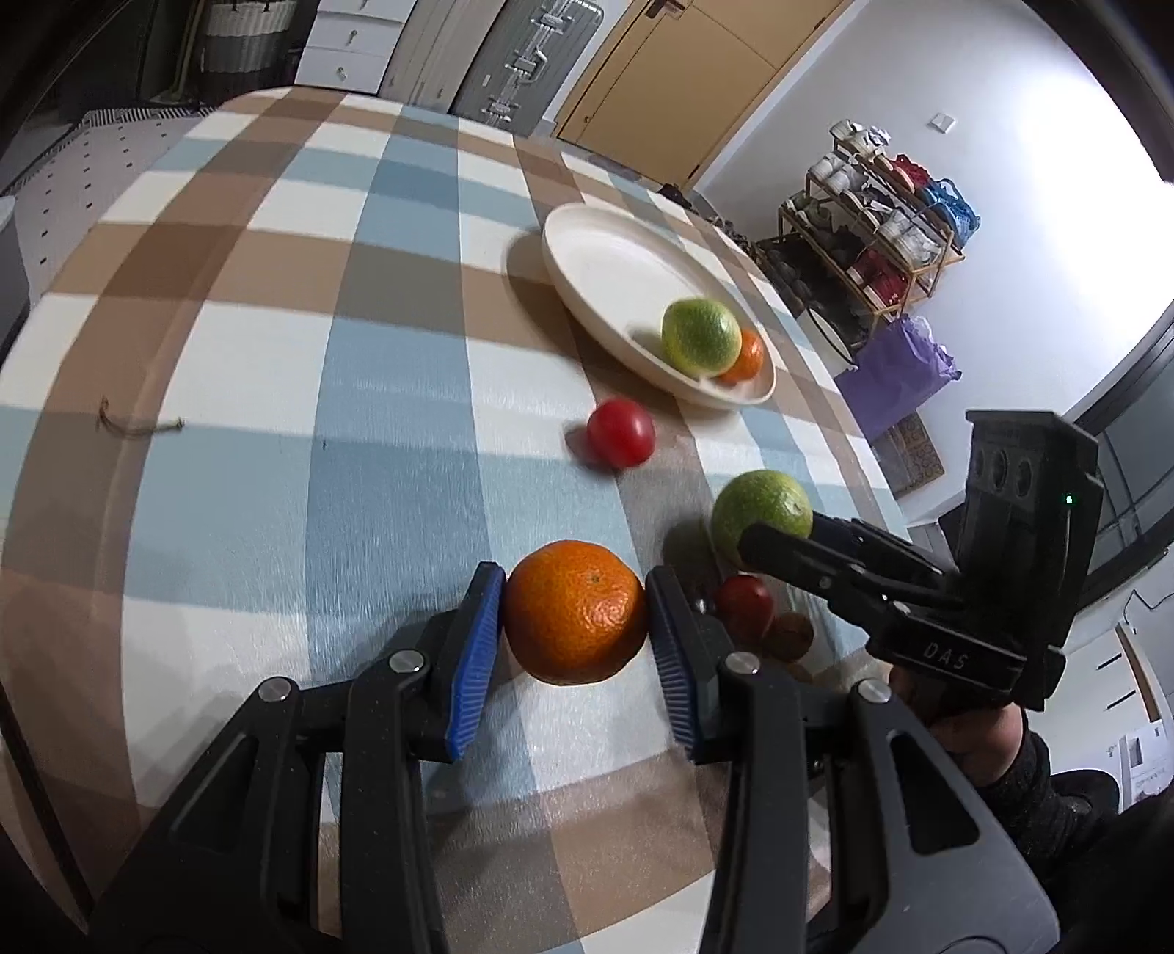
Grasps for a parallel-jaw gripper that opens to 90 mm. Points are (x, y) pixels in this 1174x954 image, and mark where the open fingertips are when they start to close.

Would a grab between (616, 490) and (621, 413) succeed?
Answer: Yes

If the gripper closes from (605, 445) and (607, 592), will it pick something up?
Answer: No

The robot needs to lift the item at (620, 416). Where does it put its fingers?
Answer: [[600, 391], [622, 510]]

